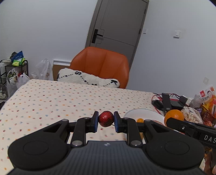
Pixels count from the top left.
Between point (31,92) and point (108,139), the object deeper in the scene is point (31,92).
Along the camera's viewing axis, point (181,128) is 119 millimetres out.
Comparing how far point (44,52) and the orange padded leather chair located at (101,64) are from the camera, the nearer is the orange padded leather chair located at (101,64).
